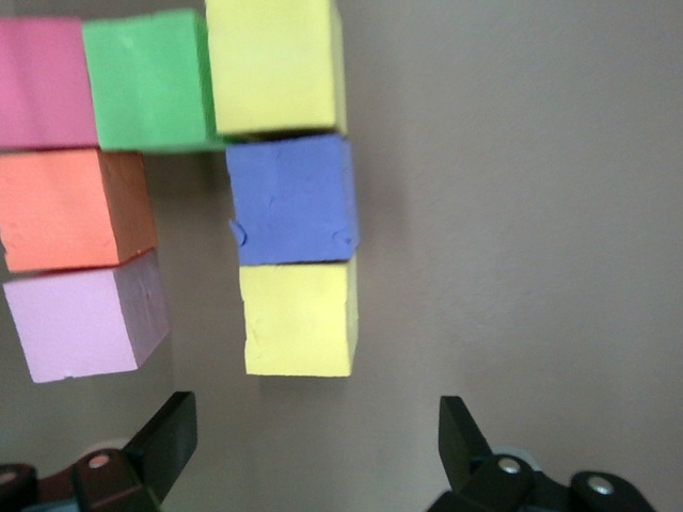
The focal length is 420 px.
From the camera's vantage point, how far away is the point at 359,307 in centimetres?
27.4

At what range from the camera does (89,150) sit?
0.210 m

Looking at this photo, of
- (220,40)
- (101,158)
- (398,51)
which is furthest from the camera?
(398,51)

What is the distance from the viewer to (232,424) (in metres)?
0.302

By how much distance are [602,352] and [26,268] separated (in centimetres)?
34.3

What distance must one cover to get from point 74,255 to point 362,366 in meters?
0.185

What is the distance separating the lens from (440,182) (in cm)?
25.3

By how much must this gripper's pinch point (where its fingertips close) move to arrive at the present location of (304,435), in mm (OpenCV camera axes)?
(-19, 65, 134)

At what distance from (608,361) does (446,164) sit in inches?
6.50

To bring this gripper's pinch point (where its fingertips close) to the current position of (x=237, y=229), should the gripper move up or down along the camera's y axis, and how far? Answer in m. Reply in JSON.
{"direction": "up", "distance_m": 0.078}

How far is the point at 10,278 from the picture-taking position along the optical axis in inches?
11.14

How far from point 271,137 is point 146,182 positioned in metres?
0.107

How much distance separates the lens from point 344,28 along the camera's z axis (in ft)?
0.787

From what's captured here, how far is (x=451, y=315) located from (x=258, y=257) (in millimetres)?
132

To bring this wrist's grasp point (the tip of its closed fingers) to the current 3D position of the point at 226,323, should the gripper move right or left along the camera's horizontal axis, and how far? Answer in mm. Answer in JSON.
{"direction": "left", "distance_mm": 71}

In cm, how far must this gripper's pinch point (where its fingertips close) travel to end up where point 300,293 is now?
6.6

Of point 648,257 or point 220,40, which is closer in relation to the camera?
point 220,40

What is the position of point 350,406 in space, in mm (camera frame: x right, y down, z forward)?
(4, 103, 290)

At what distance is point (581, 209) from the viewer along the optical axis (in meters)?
0.248

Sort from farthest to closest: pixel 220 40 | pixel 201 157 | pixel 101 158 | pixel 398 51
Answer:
pixel 201 157 > pixel 398 51 > pixel 101 158 > pixel 220 40

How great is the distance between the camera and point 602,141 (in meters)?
0.238

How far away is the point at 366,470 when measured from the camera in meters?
0.299

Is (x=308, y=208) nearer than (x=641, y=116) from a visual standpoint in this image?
Yes

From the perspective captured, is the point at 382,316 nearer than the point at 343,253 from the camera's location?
No

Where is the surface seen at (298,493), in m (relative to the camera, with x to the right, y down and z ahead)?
(-0.035, 0.175, 0.309)

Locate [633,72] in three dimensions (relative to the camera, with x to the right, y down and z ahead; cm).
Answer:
(16.1, -10.6, 23.0)

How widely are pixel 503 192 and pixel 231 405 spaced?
0.775 feet
